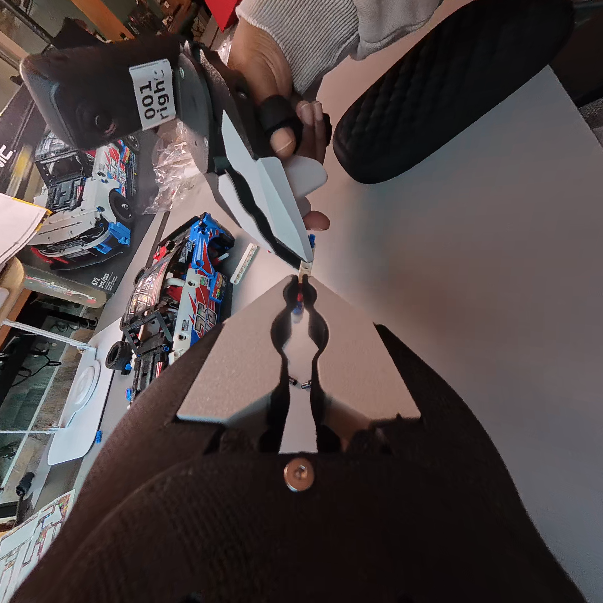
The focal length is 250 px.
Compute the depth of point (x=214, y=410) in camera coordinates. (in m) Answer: Roughly 0.066 metres from the viewpoint.
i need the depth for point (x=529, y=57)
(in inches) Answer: It's 7.2 inches away.
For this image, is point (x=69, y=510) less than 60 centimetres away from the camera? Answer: Yes
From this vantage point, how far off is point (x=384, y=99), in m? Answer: Somewhere near 0.247 metres.
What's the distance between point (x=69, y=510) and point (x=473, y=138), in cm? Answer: They're about 60.2 centimetres apart.
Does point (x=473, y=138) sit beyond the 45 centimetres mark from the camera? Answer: No
